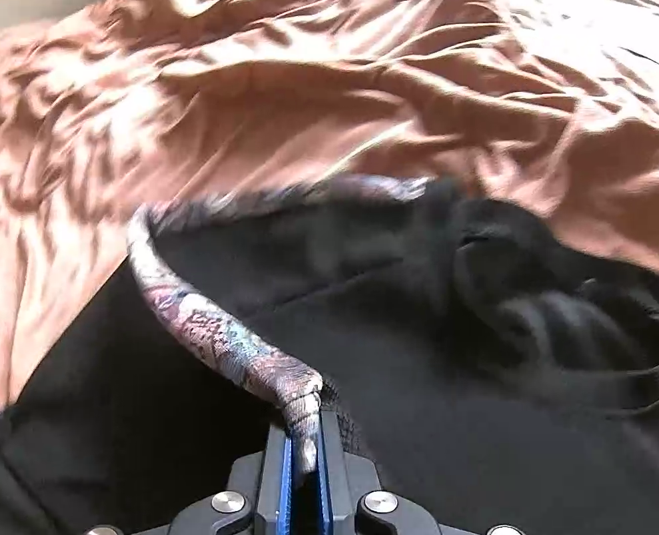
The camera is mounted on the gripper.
Depth estimate for the spot at pixel (482,278), please.
A) 0.192 metres
B) 0.096 metres
-> A) 0.192 metres
Along the viewing direction, how far away is the spot at pixel (599,318)?
A) 0.062 metres
B) 0.175 metres
C) 0.037 metres
D) 0.104 metres
-> B) 0.175 metres
Which is closer to where the photo was taken from, the spot at pixel (390,168) or the spot at pixel (200,375)?
A) the spot at pixel (200,375)
B) the spot at pixel (390,168)
-> A) the spot at pixel (200,375)
Please compute the straight-line distance between the spot at pixel (628,324) and the spot at pixel (425,386).
A) 0.178 metres
B) 0.112 metres
-> B) 0.112 metres
How far off is the spot at pixel (114,494) from whoever took this picture?
A) 0.240 metres
B) 0.155 metres
-> B) 0.155 metres
Depth reading at the spot at pixel (628,324)?
A) 0.249 metres
B) 0.170 metres
-> B) 0.170 metres
Find the distance between the spot at pixel (390,168) and the spot at pixel (114,494).
A) 0.948 metres
B) 0.235 metres
C) 0.472 metres
-> B) 0.235 metres
what is distance of the spot at pixel (425,386) to the camera
A) 0.412 metres
B) 0.267 metres
C) 0.112 metres
D) 0.173 metres
-> D) 0.173 metres
